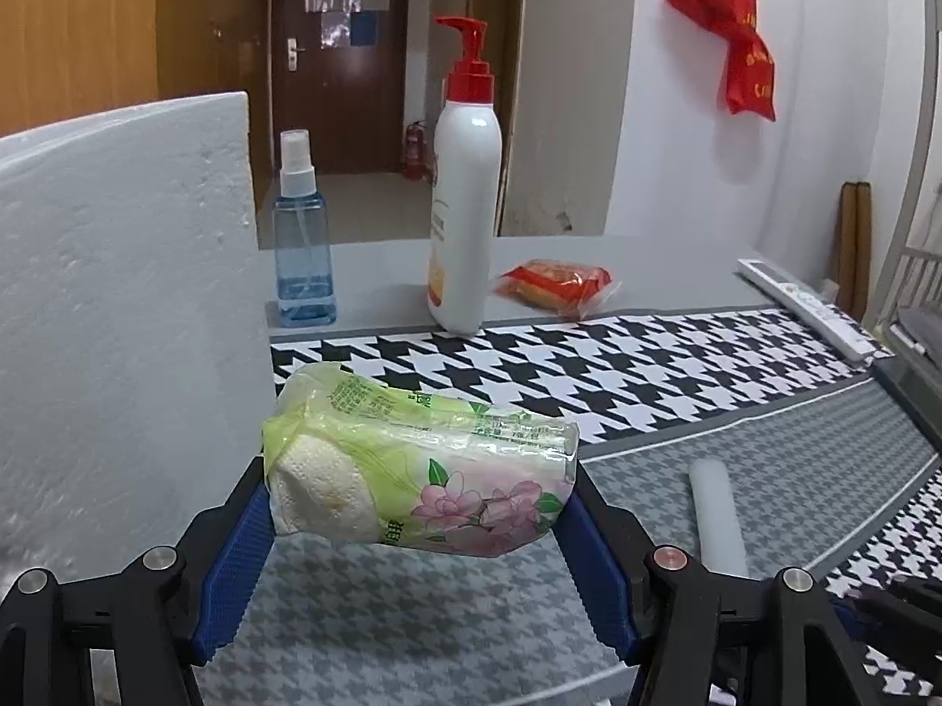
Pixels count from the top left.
Quick check: the tissue pack wider than 5.8 centimetres? Reply YES or NO.
Answer:
NO
closest to cam between the houndstooth cloth and the white remote?
Answer:
the houndstooth cloth
The red snack packet — depth? Roughly is fine. Don't use digits.
Answer:
thirty-four centimetres
Which one is closer to the lens, the big white styrofoam block or the white pump bottle at column 464, row 204, in this image?
Answer:
the big white styrofoam block
Tell me which of the tissue pack and the blue spray bottle at column 303, row 258 sits nearer to the lens.
Answer:
the tissue pack
